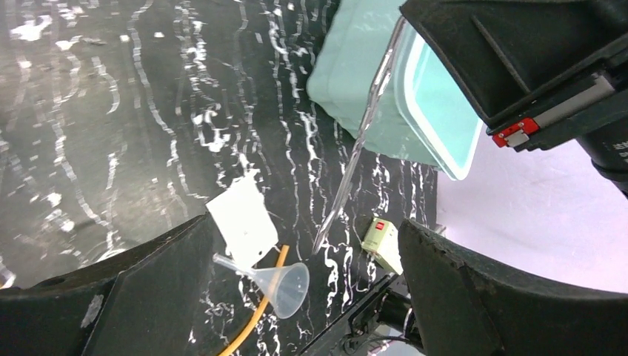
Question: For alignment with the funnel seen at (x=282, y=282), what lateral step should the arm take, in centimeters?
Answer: left: 2.7 cm

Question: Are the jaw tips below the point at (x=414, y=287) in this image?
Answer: no

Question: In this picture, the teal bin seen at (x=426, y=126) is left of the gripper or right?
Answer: right

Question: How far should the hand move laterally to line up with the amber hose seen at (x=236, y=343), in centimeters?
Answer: left: 7.9 cm

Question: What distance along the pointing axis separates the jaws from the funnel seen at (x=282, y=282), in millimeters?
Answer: around 61 mm

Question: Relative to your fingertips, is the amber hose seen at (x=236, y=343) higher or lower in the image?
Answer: lower

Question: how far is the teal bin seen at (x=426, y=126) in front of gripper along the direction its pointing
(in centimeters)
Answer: around 15.2 cm

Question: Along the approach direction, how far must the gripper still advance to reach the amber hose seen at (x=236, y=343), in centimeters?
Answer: around 0.8 cm

